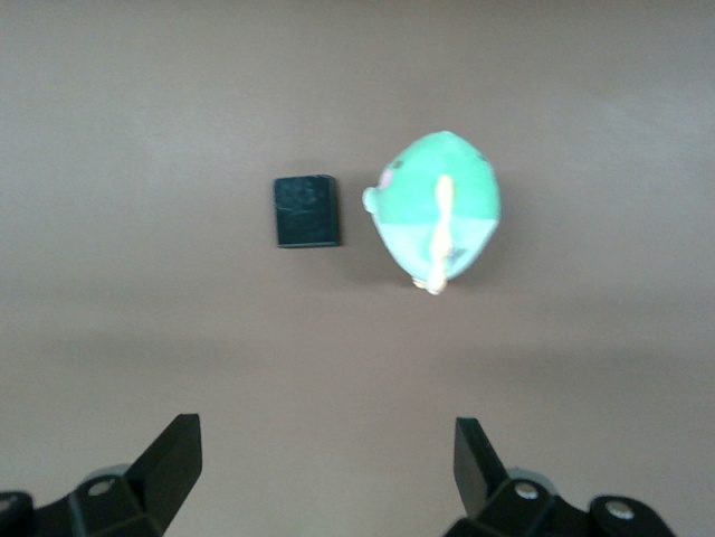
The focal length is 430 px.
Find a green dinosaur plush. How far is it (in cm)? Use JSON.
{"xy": [432, 204], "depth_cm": 34.2}
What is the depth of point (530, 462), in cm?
55.6
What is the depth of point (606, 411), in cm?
53.5
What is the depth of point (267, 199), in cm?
53.4
